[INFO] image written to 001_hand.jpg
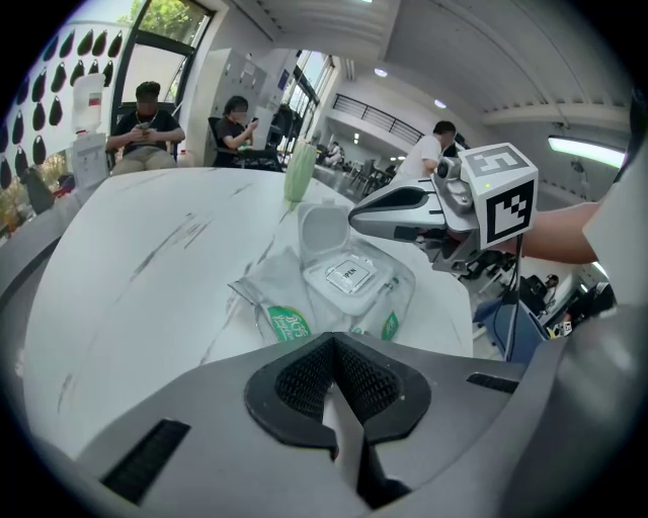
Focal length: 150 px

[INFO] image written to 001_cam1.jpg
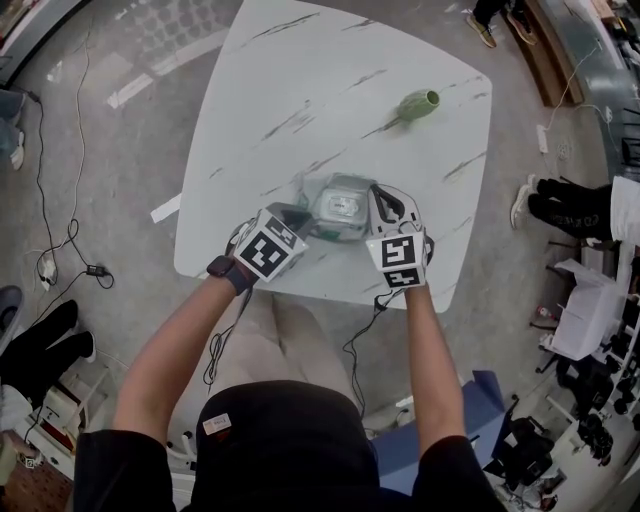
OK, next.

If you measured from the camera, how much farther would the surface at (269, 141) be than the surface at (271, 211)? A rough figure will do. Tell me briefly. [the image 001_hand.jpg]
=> The surface at (269, 141) is 110 in farther back.
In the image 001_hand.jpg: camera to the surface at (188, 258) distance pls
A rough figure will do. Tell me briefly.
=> It's about 5 in away.
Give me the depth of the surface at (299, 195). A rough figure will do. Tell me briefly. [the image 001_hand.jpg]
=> Approximately 13 in.
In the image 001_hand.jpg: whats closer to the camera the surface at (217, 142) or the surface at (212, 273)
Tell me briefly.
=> It looks like the surface at (212, 273) is nearer.
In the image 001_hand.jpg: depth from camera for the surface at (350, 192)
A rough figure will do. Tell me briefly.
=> The camera is 128 in from the surface at (350, 192).
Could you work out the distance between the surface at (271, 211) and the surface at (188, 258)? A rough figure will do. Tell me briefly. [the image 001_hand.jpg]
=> About 7 in.
